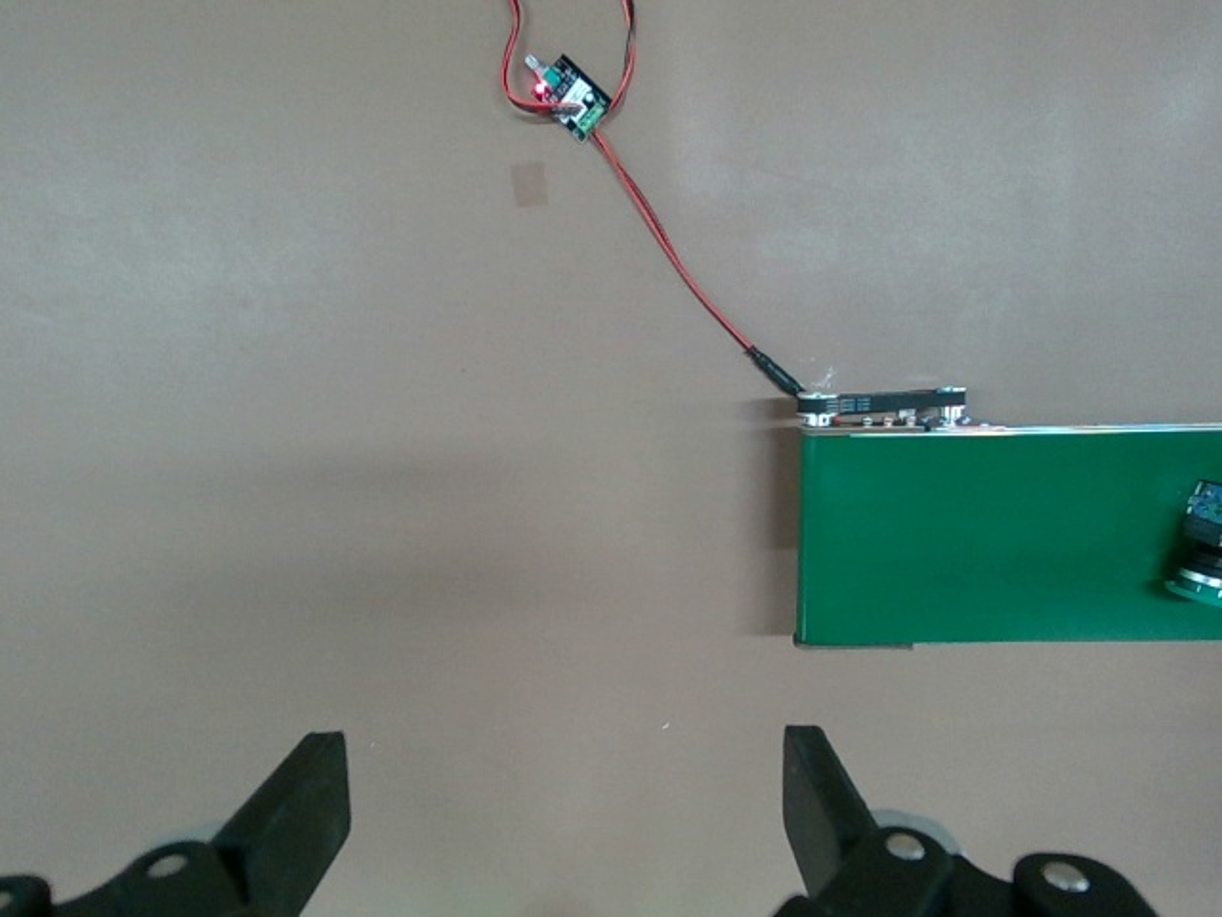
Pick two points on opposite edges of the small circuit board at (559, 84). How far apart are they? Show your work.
Actual span ≈ 6.4 cm
Opposite edges: (533, 58), (597, 123)
Span in the image = √((597 - 533)² + (123 - 58)²) = 91 px
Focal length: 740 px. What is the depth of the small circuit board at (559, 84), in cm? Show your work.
Depth = focal length · actual span / span in the image = 740 · 6.4 / 91 = 52.0 cm
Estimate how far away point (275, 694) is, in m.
0.62
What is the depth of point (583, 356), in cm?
55.6
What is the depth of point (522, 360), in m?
0.56
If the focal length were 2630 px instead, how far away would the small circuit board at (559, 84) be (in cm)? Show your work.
Depth = focal length · actual span / span in the image = 2630 · 6.4 / 91 = 185.0 cm
